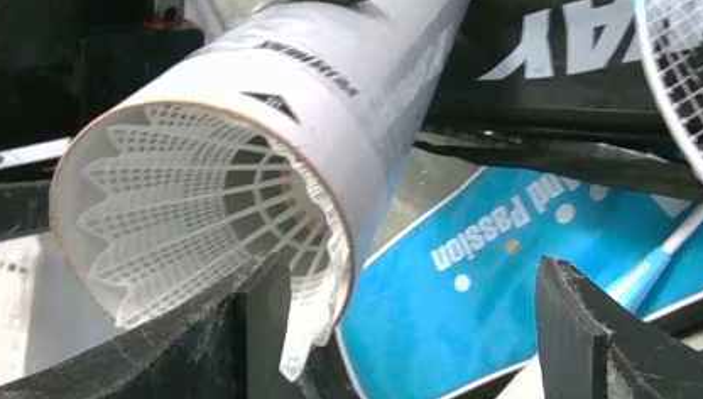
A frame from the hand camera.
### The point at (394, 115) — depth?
approximately 192 mm

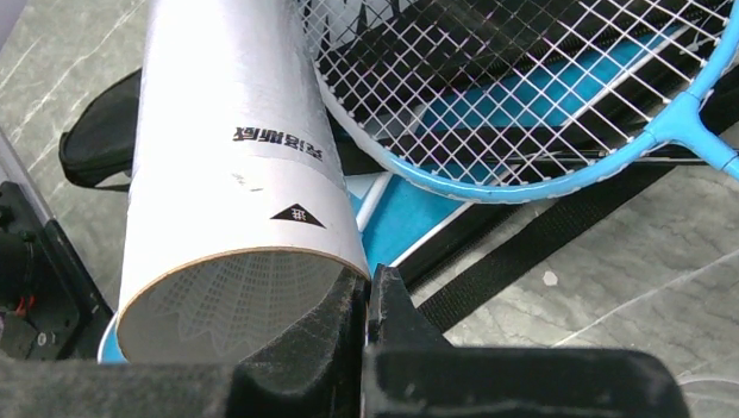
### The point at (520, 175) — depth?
approximately 225 mm

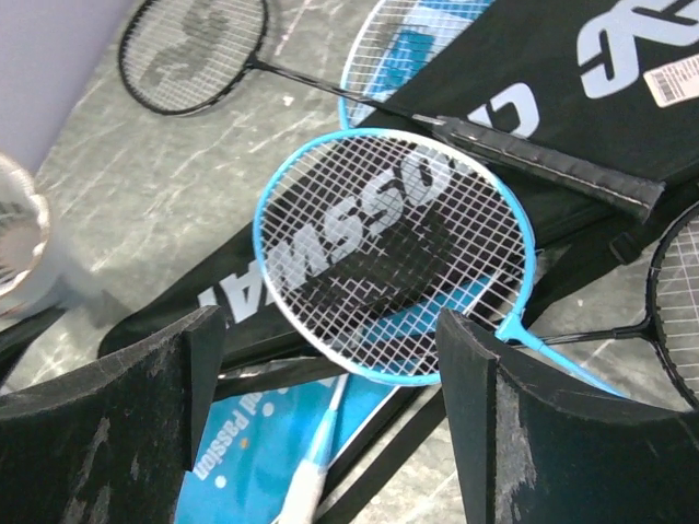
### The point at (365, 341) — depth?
approximately 381 mm

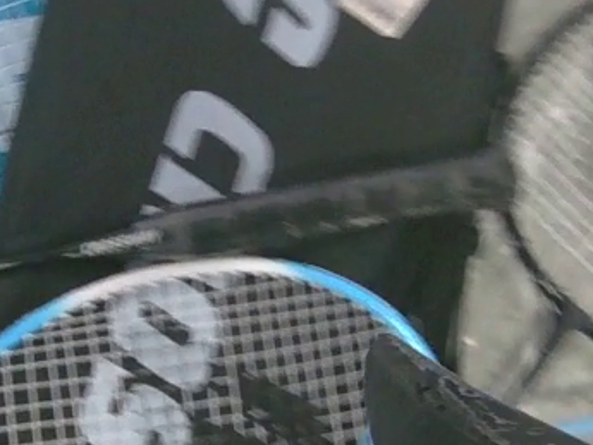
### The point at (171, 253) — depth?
approximately 317 mm

